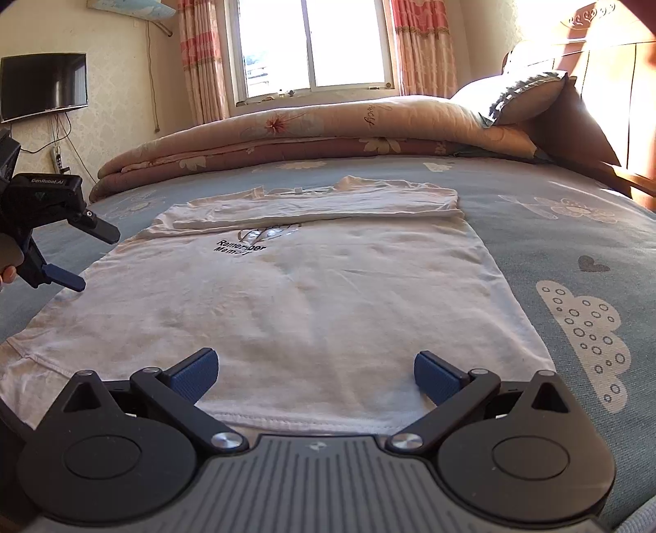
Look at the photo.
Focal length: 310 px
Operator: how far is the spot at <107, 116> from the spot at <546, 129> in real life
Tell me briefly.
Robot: Between the spot at <546, 129> and the spot at <107, 116>, the distance is 268.6 centimeters.
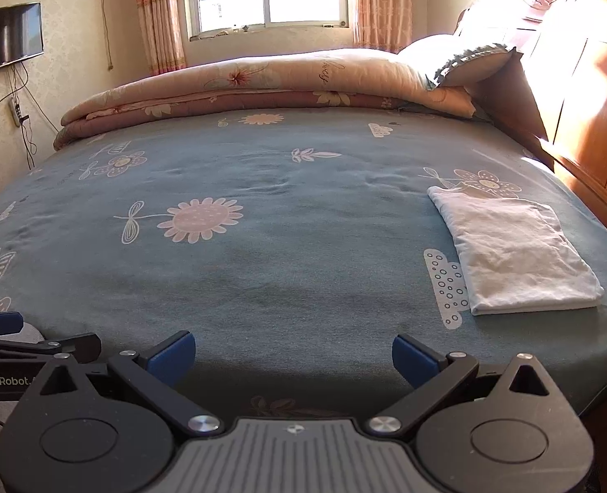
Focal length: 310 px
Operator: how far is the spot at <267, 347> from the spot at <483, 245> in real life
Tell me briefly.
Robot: Between the spot at <483, 245> and the spot at <267, 347>, the distance is 30.8 centimeters.
